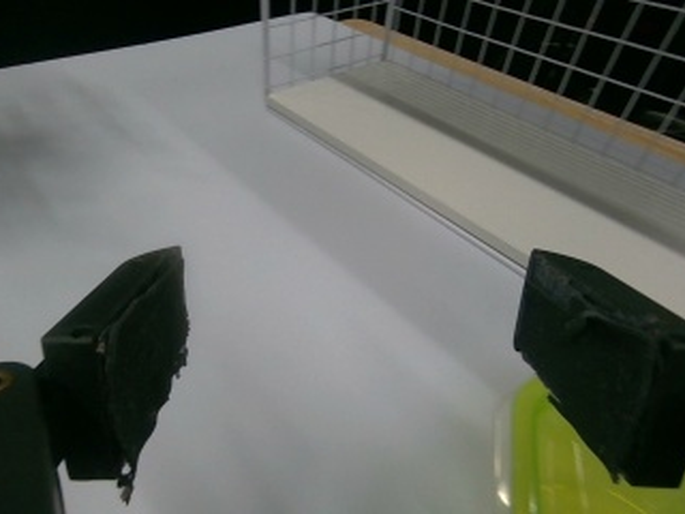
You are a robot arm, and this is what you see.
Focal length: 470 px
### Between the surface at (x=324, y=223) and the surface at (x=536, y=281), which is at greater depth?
surface at (x=324, y=223)

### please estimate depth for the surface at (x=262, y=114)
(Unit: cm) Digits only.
41.7

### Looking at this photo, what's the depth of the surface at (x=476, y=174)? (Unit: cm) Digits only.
34.6

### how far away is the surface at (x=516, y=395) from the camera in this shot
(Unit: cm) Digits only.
22.8

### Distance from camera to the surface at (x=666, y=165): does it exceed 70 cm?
No.

